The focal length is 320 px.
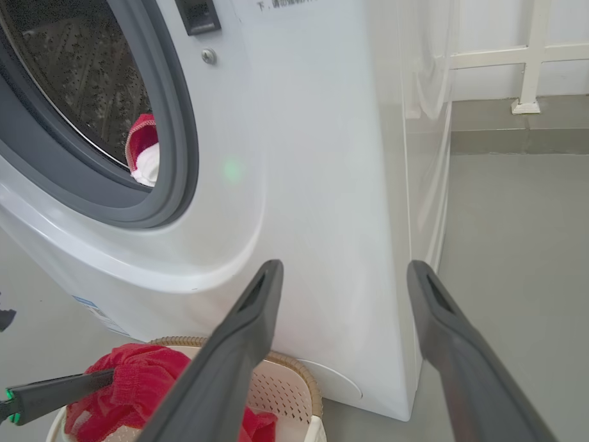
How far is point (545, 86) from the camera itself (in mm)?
810

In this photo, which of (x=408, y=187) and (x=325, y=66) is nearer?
(x=325, y=66)

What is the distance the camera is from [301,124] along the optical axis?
0.16m

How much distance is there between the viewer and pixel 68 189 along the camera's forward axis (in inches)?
14.65

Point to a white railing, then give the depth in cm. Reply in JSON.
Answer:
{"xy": [527, 52], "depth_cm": 66.5}

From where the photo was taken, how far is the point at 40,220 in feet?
1.40

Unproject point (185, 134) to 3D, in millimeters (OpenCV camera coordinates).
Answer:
(-76, -60, 227)

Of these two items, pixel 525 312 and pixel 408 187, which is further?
pixel 525 312

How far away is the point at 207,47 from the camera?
0.570 ft

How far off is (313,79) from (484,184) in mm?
696

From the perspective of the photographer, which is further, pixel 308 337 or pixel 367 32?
pixel 308 337

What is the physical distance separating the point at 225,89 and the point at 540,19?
82.4cm

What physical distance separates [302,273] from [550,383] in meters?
0.37

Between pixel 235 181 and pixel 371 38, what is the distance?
0.14 metres

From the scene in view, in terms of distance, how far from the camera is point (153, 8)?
6.87 inches

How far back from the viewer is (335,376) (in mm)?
327

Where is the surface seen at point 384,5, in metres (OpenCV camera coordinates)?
(0.037, -0.090, 0.124)

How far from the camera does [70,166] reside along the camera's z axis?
0.39 metres
